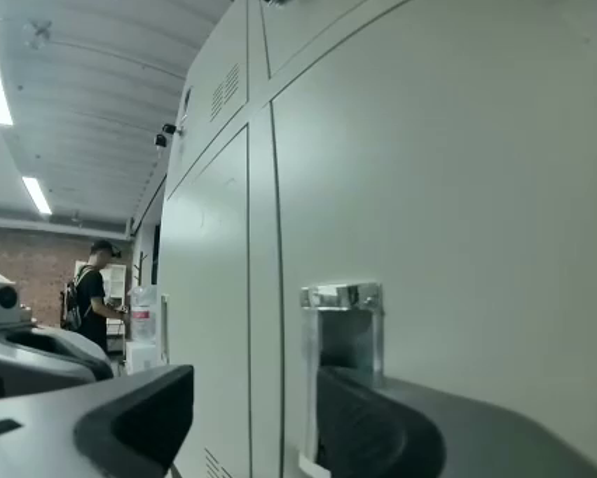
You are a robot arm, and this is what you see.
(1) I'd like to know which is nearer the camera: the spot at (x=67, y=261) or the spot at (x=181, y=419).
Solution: the spot at (x=181, y=419)
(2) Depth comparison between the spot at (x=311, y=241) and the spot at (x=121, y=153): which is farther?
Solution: the spot at (x=121, y=153)
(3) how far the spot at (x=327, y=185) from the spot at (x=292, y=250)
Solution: about 4.0 cm
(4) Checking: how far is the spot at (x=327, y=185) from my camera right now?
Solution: about 11.3 cm
